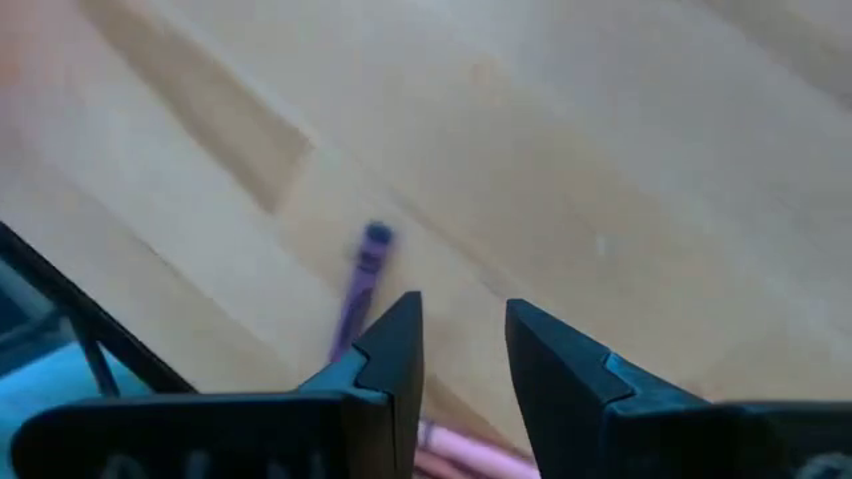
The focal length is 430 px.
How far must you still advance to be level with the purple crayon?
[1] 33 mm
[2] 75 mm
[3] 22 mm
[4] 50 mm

[1] 33 mm

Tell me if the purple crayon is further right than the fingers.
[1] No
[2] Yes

[1] No

